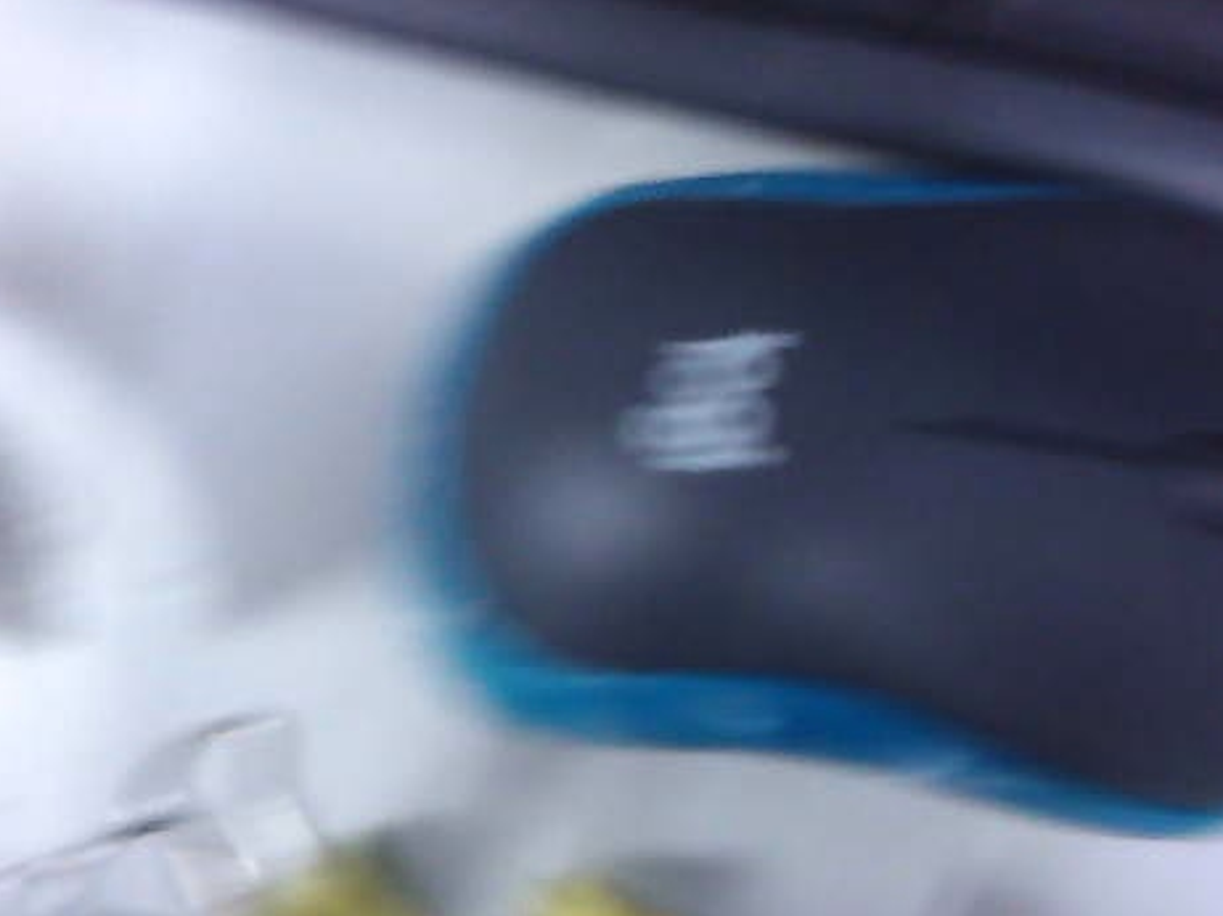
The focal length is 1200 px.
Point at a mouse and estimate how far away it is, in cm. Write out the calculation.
Location: (959, 485)
Opposite edges: (855, 761), (952, 181)
Span in pixels = √((952 − 855)² + (761 − 181)²) = 588 px
Physical span ≈ 5.1 cm
Depth = focal length × physical span ÷ span in pixels = 1200 × 5.1 ÷ 588 = 10.4 cm
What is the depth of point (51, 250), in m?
0.148
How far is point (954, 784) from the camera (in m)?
0.102
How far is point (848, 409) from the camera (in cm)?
9.6
